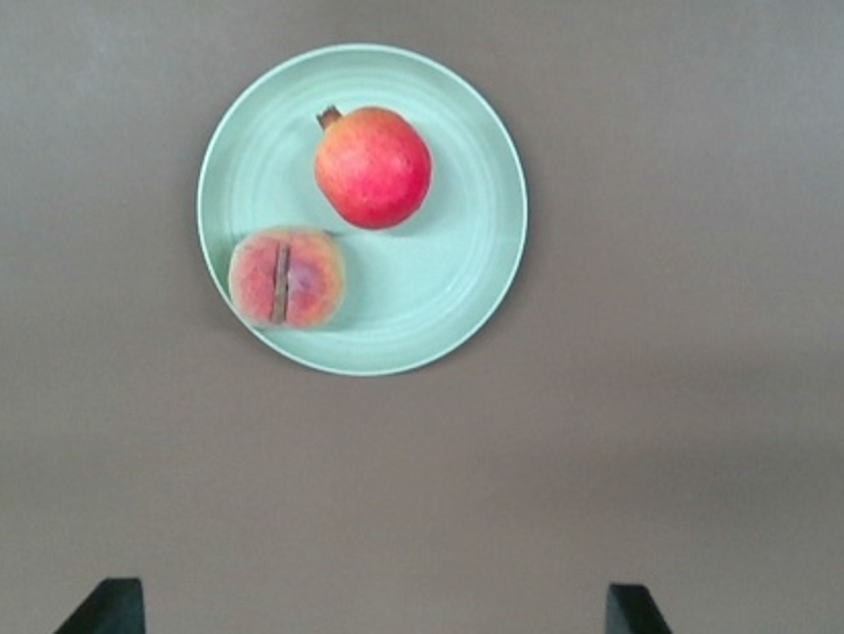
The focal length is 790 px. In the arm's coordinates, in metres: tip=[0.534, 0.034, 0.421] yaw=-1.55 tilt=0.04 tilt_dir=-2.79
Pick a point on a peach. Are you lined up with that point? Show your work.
Peach: at (287, 270)
Going straight down, the gripper lands at: (405, 307)
Gap right in the image ≈ -0.074 m
Gap up in the image ≈ 0.034 m
Image right, in the arm's axes = (cos(yaw), sin(yaw)) = (cos(-1.55), sin(-1.55)) = (0.021, -1.000)
Image up, in the arm's axes = (-sin(yaw), cos(yaw)) = (1.000, 0.021)
Move = gap right × image right + gap up × image up = -0.074 × (0.021, -1.000) + 0.034 × (1.000, 0.021) = (0.032, 0.075) m
Target = tip + move = (0.534, 0.034) + (0.032, 0.075) = (0.566, 0.109) m
Length of the move = √(0.032² + 0.075²) = 0.082 m
Lined up (within 0.02 m)? 0.082 ≥ 0.02, so no
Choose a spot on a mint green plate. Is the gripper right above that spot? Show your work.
Mint green plate: at (432, 279)
Going straight down, the gripper lands at: (405, 307)
Gap right in the image ≈ 0.019 m
Gap up in the image ≈ 0.021 m
Image right, in the arm's axes = (cos(yaw), sin(yaw)) = (cos(-1.55), sin(-1.55)) = (0.021, -1.000)
Image up, in the arm's axes = (-sin(yaw), cos(yaw)) = (1.000, 0.021)
Move = gap right × image right + gap up × image up = 0.019 × (0.021, -1.000) + 0.021 × (1.000, 0.021) = (0.021, -0.019) m
Target = tip + move = (0.534, 0.034) + (0.021, -0.019) = (0.555, 0.015) m
Length of the move = √(0.021² + (-0.019)²) = 0.028 m
Lined up (within 0.02 m)? 0.028 ≥ 0.02, so no
